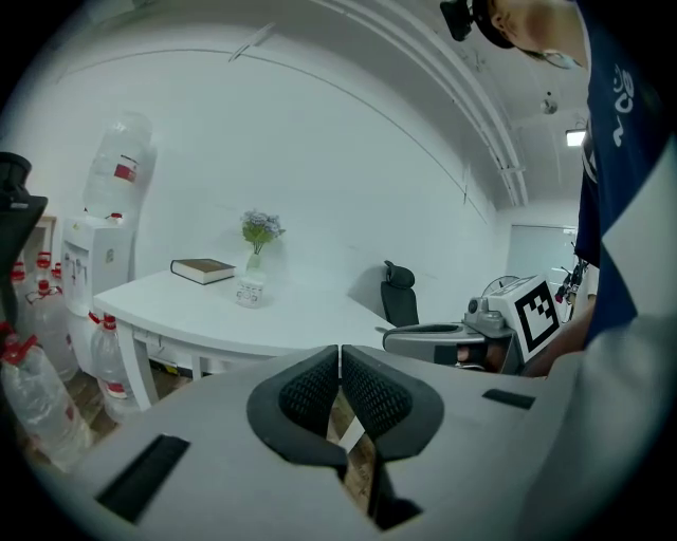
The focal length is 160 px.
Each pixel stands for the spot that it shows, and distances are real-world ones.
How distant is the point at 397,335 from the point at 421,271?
1378 millimetres

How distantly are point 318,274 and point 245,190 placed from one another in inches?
24.76

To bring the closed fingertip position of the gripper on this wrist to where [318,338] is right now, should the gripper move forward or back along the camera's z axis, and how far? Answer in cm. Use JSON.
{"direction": "forward", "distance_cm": 27.7}

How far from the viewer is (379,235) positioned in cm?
111.2

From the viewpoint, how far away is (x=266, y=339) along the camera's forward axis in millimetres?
308

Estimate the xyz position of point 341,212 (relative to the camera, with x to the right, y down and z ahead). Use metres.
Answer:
(0.004, -0.354, 0.969)

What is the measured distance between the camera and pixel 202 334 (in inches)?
9.28

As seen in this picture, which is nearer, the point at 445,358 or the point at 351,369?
the point at 351,369

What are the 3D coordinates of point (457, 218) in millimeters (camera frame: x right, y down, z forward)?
(1334, -583, 1541)

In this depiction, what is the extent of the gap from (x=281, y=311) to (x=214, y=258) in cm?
55.6

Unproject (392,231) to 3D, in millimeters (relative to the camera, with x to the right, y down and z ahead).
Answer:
(397, -283, 1161)

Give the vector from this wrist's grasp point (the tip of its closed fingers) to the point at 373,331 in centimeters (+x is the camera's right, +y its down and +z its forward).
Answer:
(11.3, 17.2, 43.9)

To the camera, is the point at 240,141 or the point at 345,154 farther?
the point at 345,154

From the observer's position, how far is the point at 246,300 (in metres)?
0.42

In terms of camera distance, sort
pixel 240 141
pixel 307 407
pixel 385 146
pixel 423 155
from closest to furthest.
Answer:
pixel 307 407, pixel 240 141, pixel 385 146, pixel 423 155

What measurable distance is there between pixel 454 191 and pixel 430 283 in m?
1.09

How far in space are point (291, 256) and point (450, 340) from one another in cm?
85.6

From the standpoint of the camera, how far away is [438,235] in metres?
1.41

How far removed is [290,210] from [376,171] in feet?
2.23

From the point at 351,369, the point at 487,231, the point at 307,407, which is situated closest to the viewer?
the point at 307,407

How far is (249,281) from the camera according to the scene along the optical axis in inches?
16.46

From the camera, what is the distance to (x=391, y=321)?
0.86m

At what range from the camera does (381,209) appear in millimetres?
1091

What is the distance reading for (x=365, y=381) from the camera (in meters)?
0.07

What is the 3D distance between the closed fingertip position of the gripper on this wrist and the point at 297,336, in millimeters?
299

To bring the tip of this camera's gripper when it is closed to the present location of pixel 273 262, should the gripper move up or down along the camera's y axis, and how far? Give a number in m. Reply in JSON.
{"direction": "up", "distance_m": 0.090}

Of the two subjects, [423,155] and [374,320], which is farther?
[423,155]
